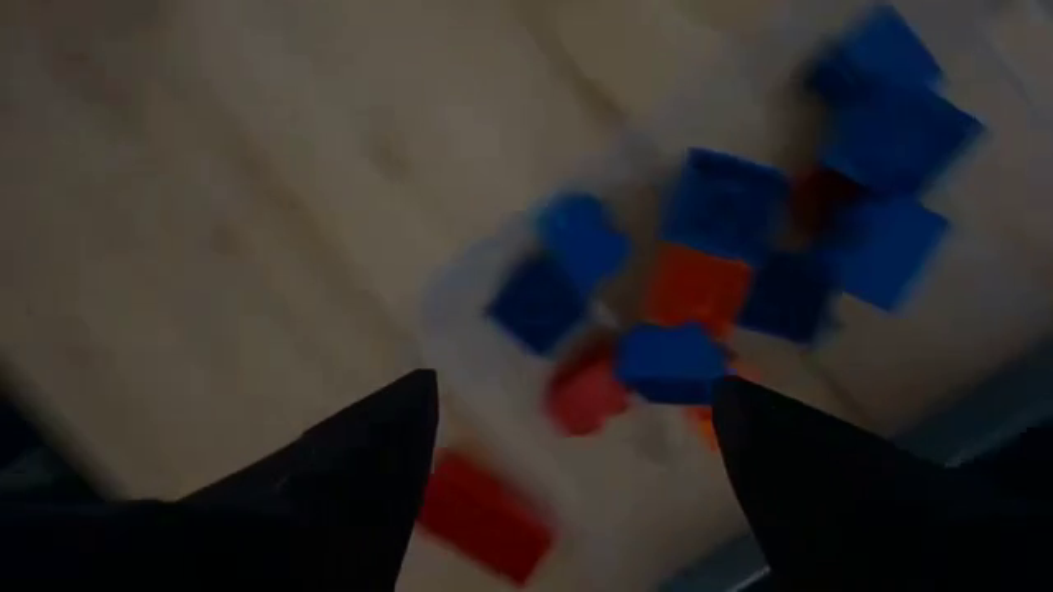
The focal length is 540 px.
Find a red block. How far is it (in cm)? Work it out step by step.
Pixel: (473, 515)
Edge pixels: (464, 553), (504, 485)
Span in pixels = √((504 - 464)² + (553 - 485)²) = 79 px
Actual span ≈ 3.5 cm
Distance = focal length · actual span / span in pixels = 540 · 3.5 / 79 = 23.9 cm
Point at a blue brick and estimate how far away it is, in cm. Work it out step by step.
Pixel: (535, 306)
Edge pixels: (509, 276), (567, 334)
Span in pixels = √((567 - 509)² + (334 - 276)²) = 82 px
Actual span ≈ 3.3 cm
Distance = focal length · actual span / span in pixels = 540 · 3.3 / 82 = 21.7 cm
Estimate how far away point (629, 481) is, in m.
0.250
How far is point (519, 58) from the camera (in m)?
0.222
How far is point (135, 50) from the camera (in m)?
0.244
